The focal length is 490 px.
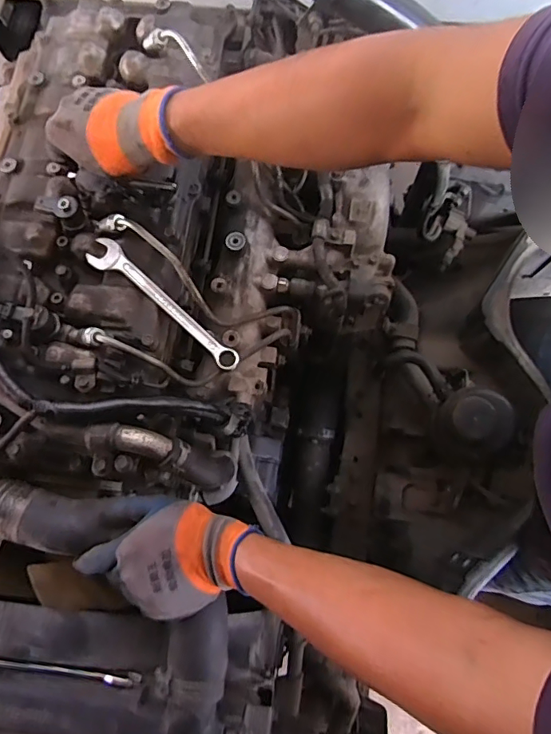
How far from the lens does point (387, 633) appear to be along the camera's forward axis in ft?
1.041

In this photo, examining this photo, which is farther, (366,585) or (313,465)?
(313,465)

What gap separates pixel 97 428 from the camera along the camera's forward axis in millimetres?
471

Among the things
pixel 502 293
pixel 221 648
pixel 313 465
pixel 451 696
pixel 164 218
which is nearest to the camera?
pixel 451 696

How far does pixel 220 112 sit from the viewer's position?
382 millimetres

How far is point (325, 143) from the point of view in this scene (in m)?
0.368

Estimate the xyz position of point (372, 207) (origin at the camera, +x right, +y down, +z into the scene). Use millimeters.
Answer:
(117, -193, 588)

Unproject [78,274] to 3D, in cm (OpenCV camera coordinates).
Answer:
(-22.5, -10.6, 55.6)

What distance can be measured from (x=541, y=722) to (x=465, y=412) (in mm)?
368

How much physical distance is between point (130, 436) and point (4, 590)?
0.323m

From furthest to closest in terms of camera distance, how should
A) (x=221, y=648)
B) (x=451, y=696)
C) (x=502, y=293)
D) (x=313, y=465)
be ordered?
(x=313, y=465) → (x=502, y=293) → (x=221, y=648) → (x=451, y=696)

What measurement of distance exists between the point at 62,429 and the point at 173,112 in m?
0.308

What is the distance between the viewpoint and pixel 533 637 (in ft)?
0.925

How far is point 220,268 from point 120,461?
10.34 inches

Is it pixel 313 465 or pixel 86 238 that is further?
pixel 313 465

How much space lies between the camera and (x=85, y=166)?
1.476ft

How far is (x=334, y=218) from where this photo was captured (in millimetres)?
595

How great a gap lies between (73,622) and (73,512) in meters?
0.113

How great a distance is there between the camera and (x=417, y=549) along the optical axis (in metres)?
0.712

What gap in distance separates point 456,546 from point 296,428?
28.9cm

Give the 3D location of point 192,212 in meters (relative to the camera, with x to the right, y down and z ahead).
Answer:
(-0.099, -0.186, 0.584)

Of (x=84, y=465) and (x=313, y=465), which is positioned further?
(x=313, y=465)

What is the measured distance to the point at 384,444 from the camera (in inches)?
30.26
